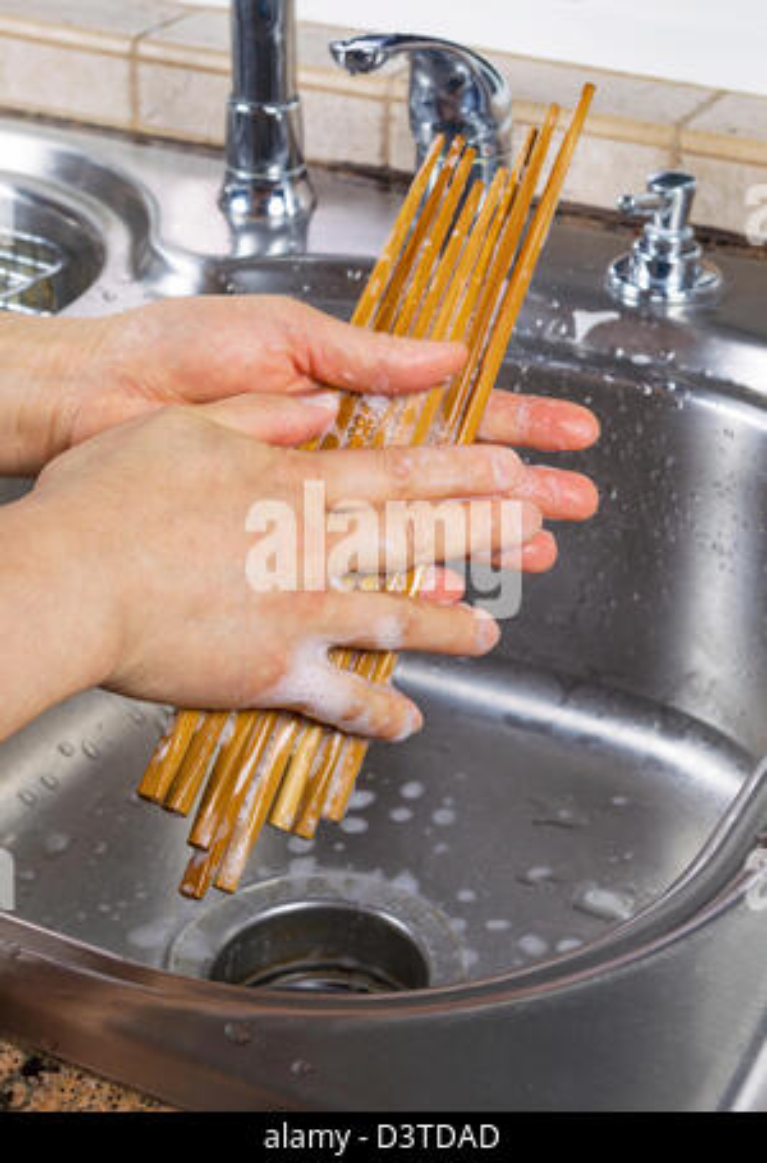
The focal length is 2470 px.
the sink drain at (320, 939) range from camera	38.2 inches
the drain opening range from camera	38.2 inches
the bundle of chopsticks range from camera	33.9 inches
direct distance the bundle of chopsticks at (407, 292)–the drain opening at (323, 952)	10.7 inches
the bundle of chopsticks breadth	2.2 inches
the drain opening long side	3.1 inches
